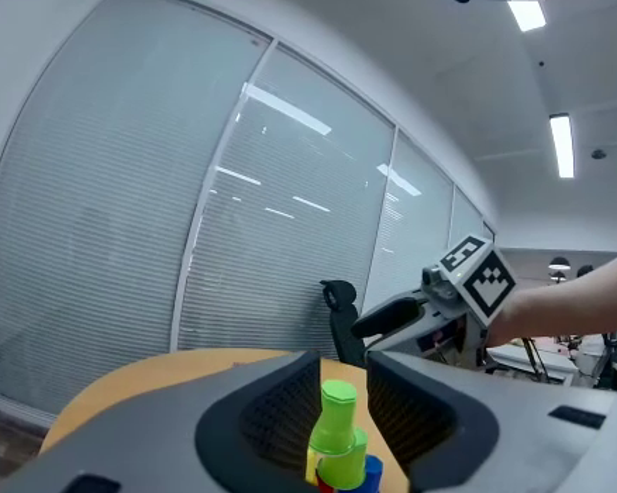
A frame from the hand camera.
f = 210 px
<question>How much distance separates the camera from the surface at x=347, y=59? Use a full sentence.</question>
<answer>The photo places the surface at x=347, y=59 at a depth of 123.6 centimetres.</answer>
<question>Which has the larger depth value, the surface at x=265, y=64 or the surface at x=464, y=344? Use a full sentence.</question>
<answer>For the surface at x=265, y=64 versus the surface at x=464, y=344, the deeper object is the surface at x=265, y=64.</answer>
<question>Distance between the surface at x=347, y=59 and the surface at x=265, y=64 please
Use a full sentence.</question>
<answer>The vector from the surface at x=347, y=59 to the surface at x=265, y=64 has a length of 66.4 centimetres.</answer>
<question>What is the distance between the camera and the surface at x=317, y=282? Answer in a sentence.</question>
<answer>The distance between the camera and the surface at x=317, y=282 comes out to 119.7 centimetres.</answer>
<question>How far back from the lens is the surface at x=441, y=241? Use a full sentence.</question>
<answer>The surface at x=441, y=241 has a depth from the camera of 184.2 centimetres.</answer>
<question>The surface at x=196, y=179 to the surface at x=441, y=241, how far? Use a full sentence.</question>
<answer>The distance separating the surface at x=196, y=179 and the surface at x=441, y=241 is roughly 205.7 centimetres.</answer>
